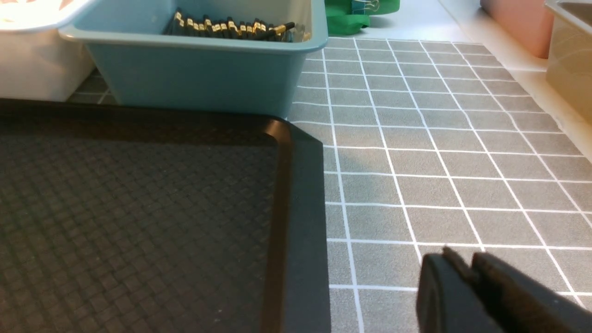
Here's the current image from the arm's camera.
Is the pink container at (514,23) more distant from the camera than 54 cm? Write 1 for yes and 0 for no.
1
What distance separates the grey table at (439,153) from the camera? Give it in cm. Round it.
41 cm
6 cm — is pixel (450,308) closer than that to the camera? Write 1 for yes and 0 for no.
0
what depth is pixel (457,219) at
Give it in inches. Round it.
13 in
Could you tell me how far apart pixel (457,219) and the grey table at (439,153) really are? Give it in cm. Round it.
9 cm
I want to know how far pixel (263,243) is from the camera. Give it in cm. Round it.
30 cm
